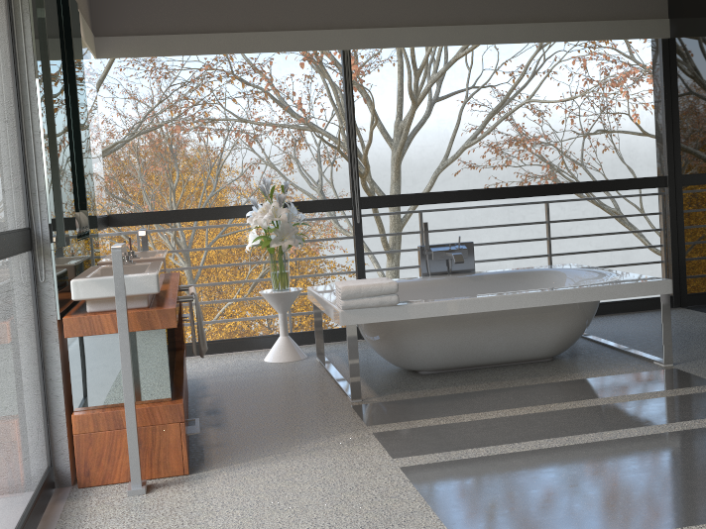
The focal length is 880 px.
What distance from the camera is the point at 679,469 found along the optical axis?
3.36 metres

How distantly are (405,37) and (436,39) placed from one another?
0.81 feet

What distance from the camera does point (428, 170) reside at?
8.30 meters

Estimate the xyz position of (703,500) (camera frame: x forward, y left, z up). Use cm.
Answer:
(303, -120, -81)

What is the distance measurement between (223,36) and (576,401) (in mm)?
3640

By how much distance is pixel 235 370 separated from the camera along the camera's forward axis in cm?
584

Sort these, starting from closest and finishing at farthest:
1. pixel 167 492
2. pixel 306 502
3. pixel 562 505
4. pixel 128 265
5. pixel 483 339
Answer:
pixel 562 505, pixel 306 502, pixel 167 492, pixel 128 265, pixel 483 339

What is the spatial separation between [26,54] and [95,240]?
181 cm

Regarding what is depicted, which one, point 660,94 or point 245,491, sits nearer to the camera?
point 245,491

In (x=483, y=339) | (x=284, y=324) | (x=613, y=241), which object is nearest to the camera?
(x=483, y=339)

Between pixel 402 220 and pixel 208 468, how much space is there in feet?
55.6

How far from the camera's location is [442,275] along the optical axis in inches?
240

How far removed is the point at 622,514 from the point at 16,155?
3199 mm

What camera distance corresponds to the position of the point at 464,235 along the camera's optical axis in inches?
328

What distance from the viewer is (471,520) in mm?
3001

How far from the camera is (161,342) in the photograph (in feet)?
12.2

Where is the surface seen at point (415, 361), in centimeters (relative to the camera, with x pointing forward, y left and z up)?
(522, -37, -57)

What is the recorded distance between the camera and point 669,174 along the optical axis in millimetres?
7062

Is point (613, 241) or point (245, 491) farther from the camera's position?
point (613, 241)

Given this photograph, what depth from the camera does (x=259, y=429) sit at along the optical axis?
435 cm

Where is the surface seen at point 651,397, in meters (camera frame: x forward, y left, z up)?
(4.42, -1.50, -0.67)

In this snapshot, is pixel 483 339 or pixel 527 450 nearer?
pixel 527 450

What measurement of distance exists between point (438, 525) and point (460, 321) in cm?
219
